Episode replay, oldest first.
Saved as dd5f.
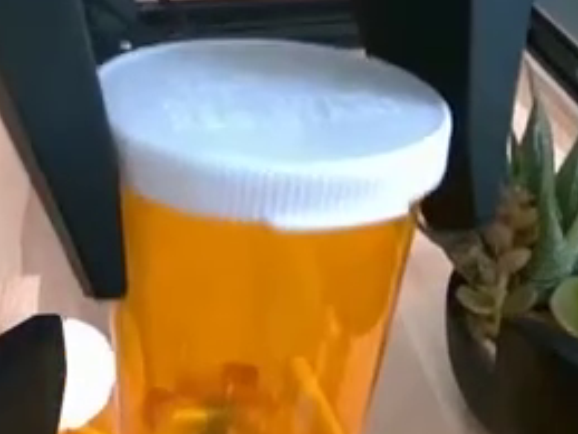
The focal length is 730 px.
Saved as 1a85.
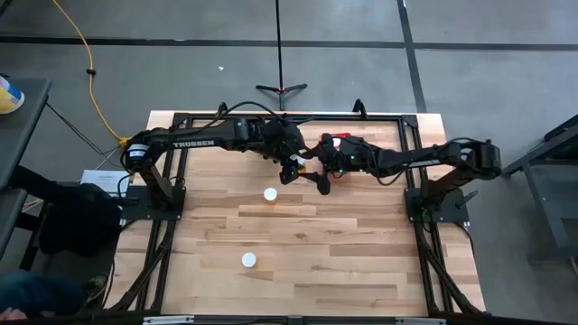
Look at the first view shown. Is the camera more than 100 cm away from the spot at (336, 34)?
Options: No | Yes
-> No
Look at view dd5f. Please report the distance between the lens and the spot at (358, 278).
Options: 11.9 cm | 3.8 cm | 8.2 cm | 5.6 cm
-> 8.2 cm
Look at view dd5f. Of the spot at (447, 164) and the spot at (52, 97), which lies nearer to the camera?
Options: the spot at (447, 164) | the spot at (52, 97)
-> the spot at (52, 97)
